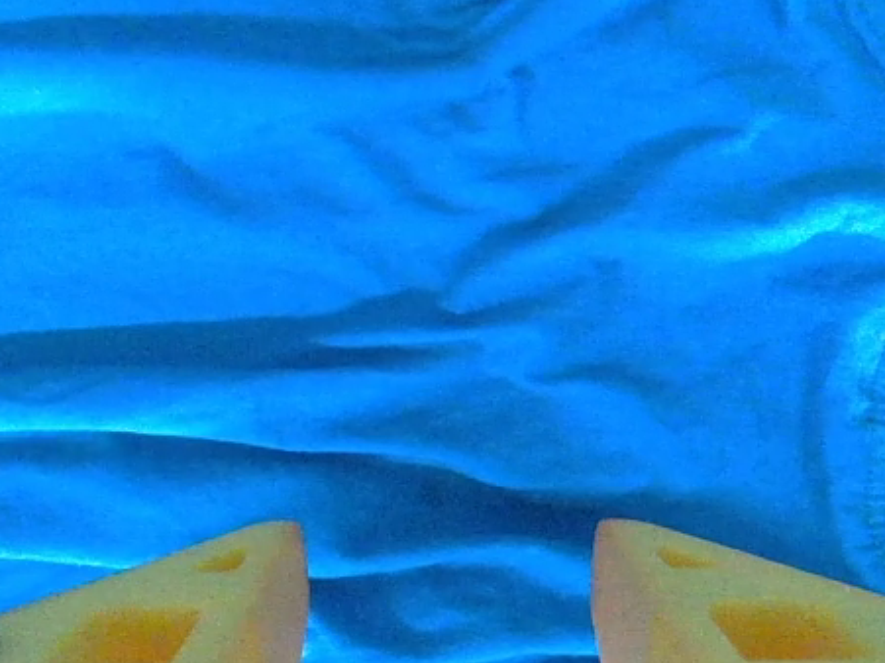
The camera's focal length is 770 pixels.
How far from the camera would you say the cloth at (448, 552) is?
That's 210 mm.
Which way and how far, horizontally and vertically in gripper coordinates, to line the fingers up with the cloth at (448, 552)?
It's 1 mm to the right and 89 mm down in the gripper's frame.
